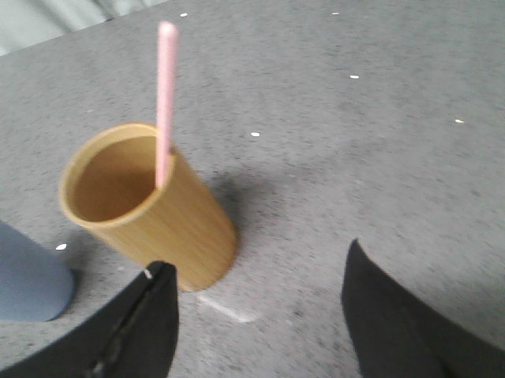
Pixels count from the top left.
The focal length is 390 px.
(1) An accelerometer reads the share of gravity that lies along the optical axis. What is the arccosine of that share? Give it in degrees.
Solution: 35 degrees.
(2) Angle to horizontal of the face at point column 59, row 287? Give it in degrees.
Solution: 81 degrees.
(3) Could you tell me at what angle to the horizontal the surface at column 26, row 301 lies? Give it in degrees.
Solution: 82 degrees.
